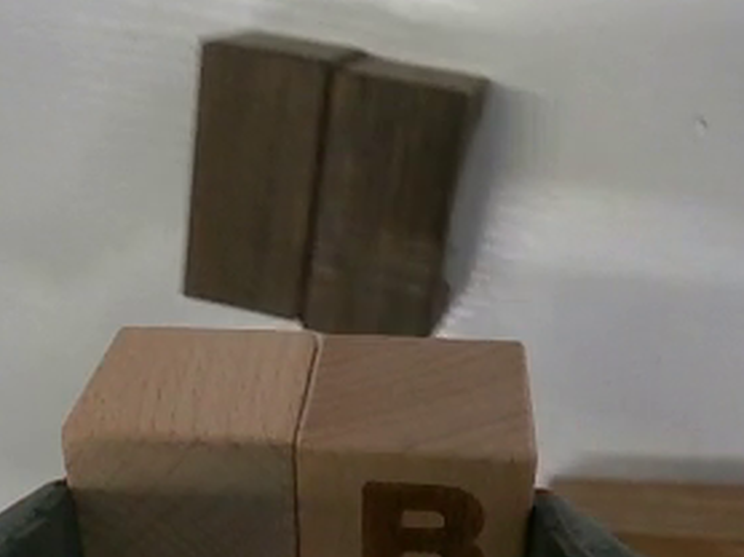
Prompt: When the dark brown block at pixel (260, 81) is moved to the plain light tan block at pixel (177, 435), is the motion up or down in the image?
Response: down

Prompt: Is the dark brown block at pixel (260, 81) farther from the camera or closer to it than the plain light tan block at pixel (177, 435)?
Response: farther

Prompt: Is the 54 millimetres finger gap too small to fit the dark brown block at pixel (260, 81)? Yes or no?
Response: no

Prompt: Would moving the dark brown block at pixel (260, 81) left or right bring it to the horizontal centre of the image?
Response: right

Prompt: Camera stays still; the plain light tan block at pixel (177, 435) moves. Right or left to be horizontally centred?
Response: right

